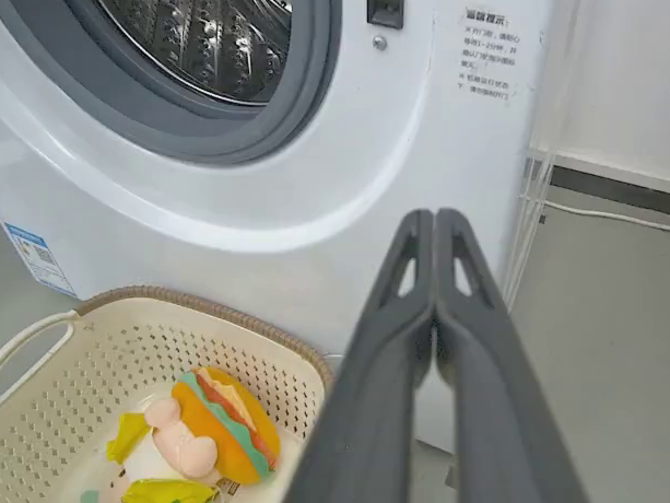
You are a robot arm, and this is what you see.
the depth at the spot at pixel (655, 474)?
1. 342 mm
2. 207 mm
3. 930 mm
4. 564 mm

4

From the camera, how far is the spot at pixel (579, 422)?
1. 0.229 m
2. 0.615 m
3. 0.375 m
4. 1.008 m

2

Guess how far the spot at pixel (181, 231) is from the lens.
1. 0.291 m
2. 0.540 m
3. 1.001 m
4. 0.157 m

2

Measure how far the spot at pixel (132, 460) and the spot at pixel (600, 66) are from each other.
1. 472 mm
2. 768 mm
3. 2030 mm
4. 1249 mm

2

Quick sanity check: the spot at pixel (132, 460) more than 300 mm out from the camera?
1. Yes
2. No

1

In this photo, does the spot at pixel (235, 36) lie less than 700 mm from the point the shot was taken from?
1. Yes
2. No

1

